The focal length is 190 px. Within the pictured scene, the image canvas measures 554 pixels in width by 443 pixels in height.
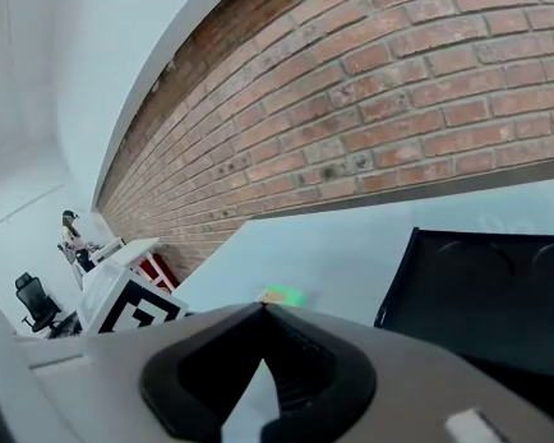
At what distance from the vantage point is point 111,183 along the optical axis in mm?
1548

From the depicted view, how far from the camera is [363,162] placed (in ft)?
1.537

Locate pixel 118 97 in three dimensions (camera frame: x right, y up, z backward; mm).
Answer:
(-694, 541, -591)

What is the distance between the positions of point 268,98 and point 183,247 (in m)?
1.203

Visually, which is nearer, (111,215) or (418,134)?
(418,134)

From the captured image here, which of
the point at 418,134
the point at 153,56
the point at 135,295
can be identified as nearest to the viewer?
the point at 135,295

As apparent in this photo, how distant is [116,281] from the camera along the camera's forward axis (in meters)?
0.119

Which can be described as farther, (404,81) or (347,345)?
(404,81)

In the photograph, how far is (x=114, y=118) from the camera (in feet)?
2.249

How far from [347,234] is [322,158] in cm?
23.5

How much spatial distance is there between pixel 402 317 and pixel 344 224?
31.0 centimetres

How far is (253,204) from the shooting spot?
2.422 ft

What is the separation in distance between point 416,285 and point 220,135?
68.8cm

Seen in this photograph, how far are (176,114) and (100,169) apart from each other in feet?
3.633

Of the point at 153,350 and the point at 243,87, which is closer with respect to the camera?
the point at 153,350

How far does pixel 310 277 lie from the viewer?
33.1 cm

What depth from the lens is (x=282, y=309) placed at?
9.9 cm

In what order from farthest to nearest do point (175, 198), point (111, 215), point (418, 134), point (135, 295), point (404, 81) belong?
point (111, 215) → point (175, 198) → point (418, 134) → point (404, 81) → point (135, 295)

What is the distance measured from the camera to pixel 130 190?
1333 millimetres

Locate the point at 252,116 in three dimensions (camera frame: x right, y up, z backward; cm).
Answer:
(-7.4, 32.2, -53.9)

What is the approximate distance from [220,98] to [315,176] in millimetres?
408

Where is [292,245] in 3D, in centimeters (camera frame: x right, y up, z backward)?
(3.8, -5.7, -45.0)

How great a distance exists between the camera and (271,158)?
0.591 m
